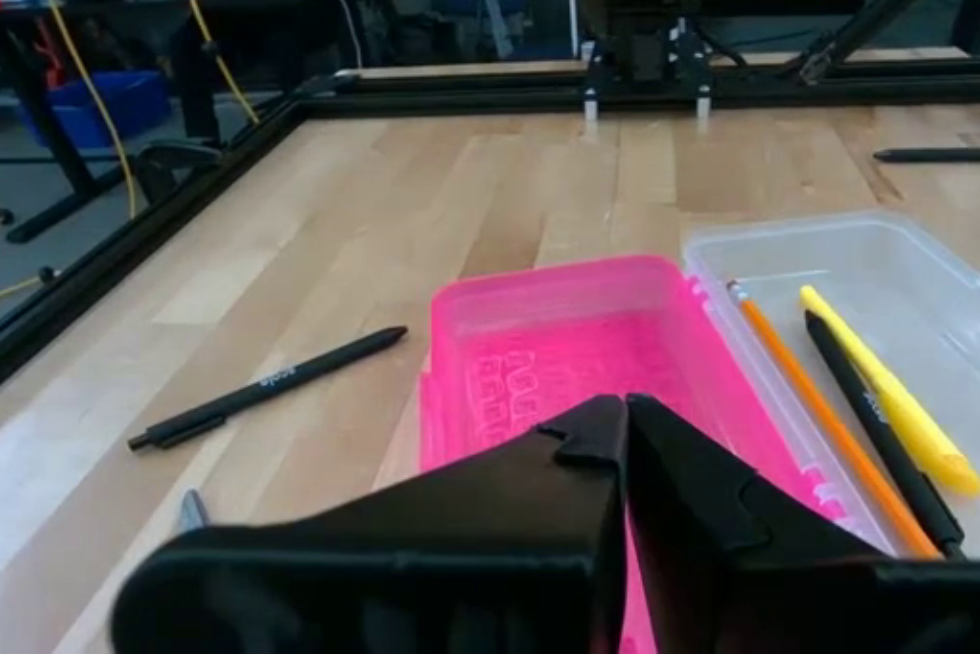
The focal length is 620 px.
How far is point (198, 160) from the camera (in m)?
0.526
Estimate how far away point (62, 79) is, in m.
2.676
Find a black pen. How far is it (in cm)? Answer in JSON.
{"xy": [204, 417], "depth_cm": 30.7}
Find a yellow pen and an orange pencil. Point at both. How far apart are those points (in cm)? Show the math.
Yellow pen: at (933, 449), depth ≈ 25.0 cm
Orange pencil: at (881, 491), depth ≈ 24.4 cm
Difference across the image ≈ 2.9 cm
Depth difference = 25.0 - 24.4 = 0.6 cm
Straight-line distance = √(difference across the image² + depth difference²) = √(2.9² + 0.6²) = 3.0 cm
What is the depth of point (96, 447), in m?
0.301
